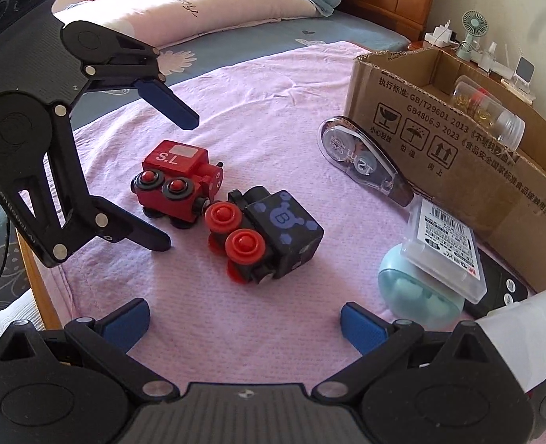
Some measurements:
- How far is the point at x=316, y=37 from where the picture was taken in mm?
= 672
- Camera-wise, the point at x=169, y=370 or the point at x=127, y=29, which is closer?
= point at x=169, y=370
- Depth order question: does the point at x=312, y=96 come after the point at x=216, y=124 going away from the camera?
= Yep
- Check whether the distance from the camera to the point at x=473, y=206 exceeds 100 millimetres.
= Yep
